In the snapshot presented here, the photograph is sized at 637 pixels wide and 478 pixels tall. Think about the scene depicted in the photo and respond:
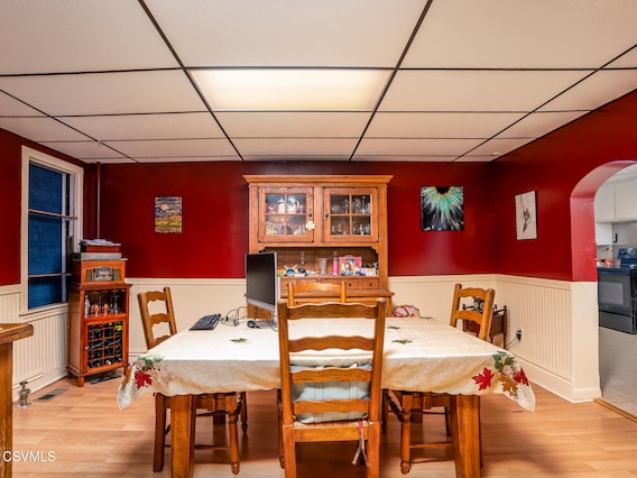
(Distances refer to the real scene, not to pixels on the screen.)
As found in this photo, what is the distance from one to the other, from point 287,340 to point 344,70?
1473 millimetres

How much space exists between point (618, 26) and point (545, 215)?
2.04m

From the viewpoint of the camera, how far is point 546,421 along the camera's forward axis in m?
2.73

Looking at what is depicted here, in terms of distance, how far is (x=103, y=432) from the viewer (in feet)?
8.46

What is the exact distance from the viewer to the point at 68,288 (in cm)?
380

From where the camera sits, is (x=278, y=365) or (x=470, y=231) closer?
(x=278, y=365)

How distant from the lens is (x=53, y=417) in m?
2.81

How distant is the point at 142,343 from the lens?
13.7 ft

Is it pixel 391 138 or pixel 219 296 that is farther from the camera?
pixel 219 296

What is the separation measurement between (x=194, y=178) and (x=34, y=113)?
5.53 feet

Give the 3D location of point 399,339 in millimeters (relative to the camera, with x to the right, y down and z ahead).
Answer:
(443, 547, 2085)

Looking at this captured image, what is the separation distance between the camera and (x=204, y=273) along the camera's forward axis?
4.24 m

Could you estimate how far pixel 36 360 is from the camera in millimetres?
3372

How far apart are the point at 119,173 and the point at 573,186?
4.47 m

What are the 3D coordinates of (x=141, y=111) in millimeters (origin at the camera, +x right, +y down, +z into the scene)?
(-1245, -897, 2692)

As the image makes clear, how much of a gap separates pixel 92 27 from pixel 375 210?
2842 mm

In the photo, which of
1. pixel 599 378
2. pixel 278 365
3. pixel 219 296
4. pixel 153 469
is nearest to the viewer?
pixel 278 365

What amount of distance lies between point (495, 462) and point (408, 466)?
538 millimetres

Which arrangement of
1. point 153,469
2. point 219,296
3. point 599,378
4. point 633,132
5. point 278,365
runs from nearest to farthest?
point 278,365, point 153,469, point 633,132, point 599,378, point 219,296

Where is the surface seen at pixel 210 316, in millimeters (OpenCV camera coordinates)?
(-766, 552, 2705)

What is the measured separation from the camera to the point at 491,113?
2805mm

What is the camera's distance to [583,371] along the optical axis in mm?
3114

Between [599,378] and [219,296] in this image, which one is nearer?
[599,378]
